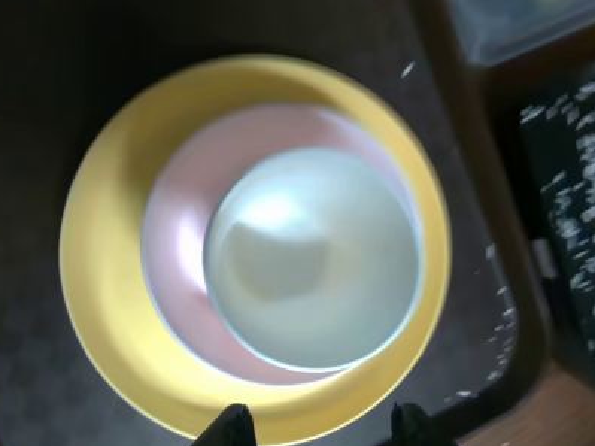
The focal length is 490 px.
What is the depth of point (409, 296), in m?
0.227
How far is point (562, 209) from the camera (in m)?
0.291
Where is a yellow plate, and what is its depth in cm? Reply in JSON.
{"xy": [179, 391], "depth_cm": 23.6}
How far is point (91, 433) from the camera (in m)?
0.232
